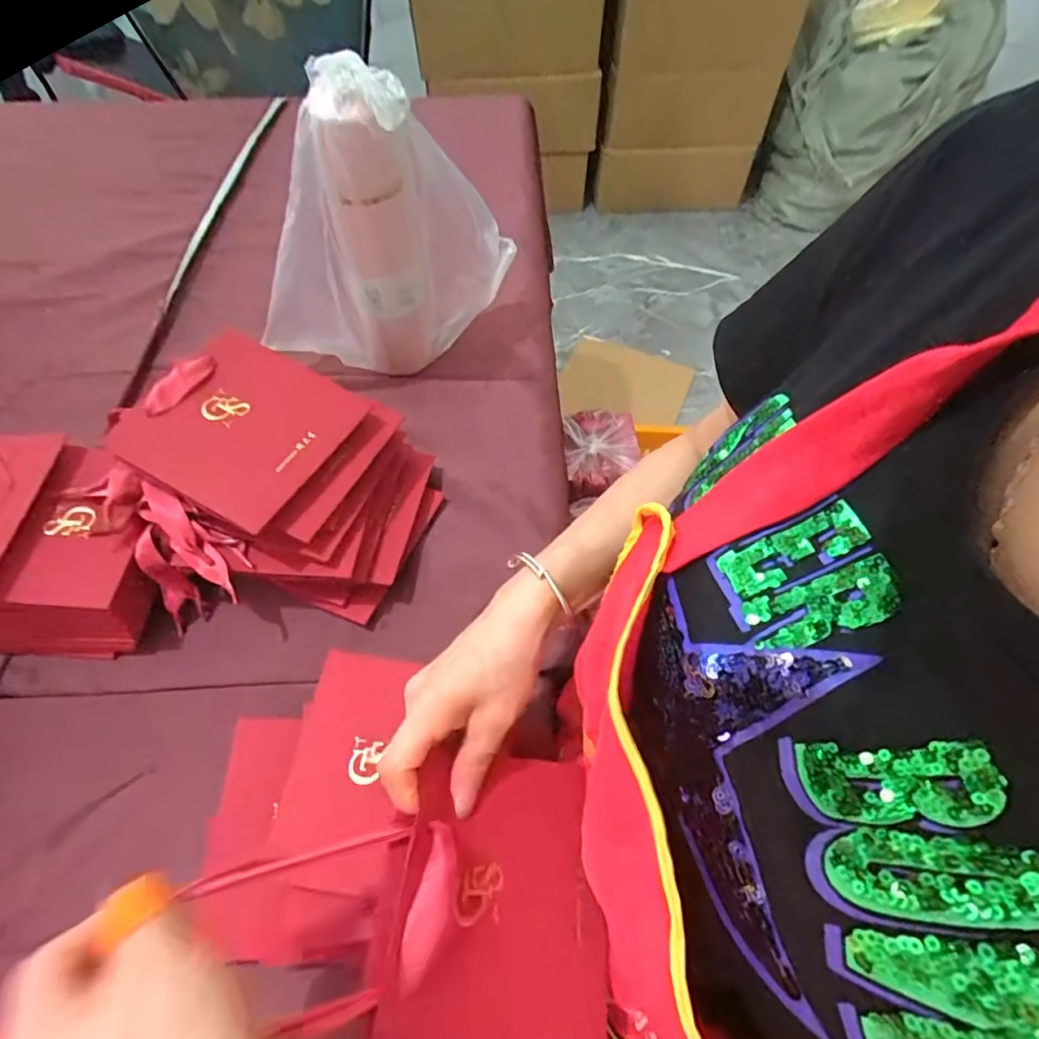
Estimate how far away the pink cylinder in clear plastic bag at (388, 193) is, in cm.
50.0
